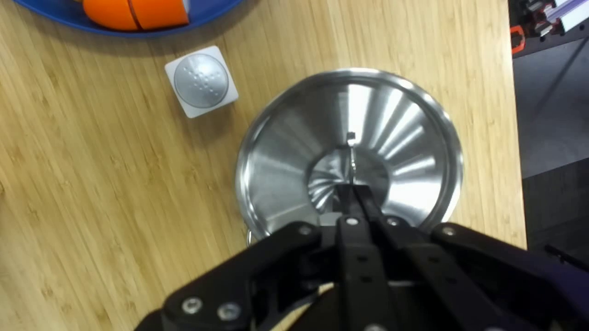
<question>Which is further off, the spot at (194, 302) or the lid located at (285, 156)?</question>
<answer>the lid located at (285, 156)</answer>
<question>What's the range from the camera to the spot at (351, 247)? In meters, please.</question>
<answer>0.103 m</answer>
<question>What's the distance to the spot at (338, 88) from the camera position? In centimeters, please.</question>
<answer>16.7 cm</answer>
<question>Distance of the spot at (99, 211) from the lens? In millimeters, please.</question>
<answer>269 mm</answer>
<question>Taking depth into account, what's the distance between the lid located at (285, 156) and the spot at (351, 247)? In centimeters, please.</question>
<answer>8.4 cm</answer>
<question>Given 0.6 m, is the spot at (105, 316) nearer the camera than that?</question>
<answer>yes</answer>
